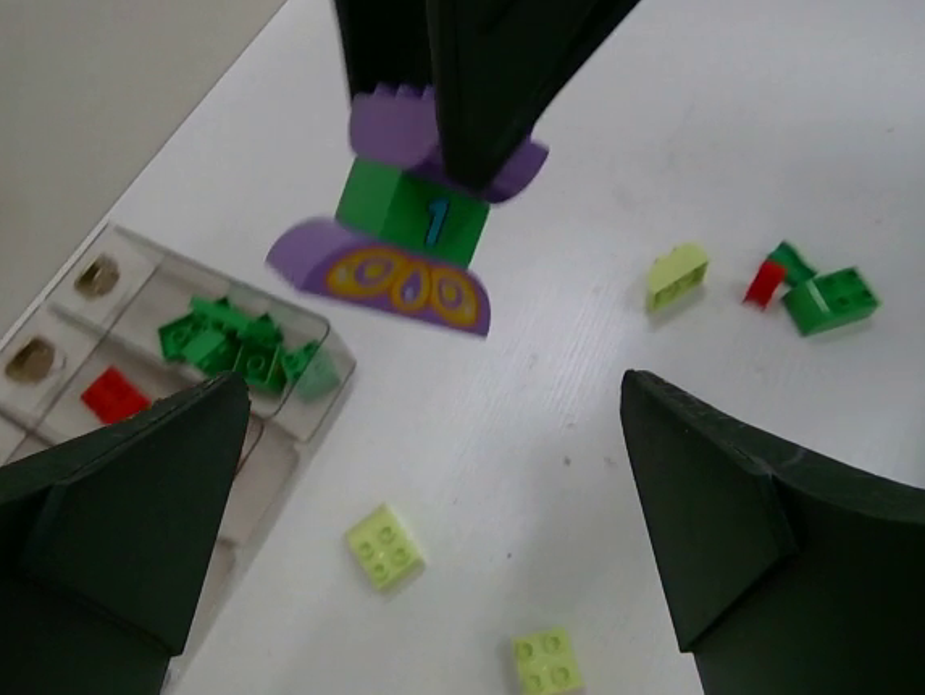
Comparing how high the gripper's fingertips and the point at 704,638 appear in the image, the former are higher.
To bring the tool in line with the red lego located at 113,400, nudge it left.
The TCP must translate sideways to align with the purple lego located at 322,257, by 1 inch left.
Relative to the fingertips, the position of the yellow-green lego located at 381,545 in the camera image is lower.
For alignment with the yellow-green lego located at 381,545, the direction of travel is left.
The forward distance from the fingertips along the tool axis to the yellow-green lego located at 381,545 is 2 inches.
